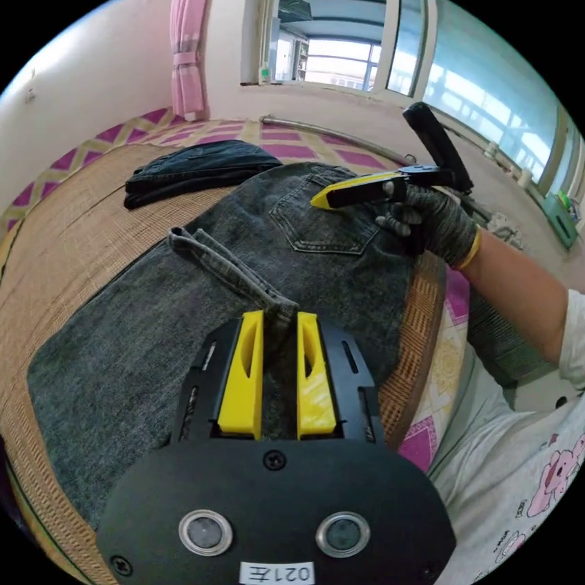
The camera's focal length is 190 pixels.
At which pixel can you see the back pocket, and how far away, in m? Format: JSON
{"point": [323, 215], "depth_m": 0.244}

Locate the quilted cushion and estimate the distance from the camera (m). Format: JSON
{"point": null, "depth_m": null}

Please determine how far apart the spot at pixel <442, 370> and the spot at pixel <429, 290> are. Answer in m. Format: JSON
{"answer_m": 0.112}

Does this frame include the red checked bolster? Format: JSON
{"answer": false}

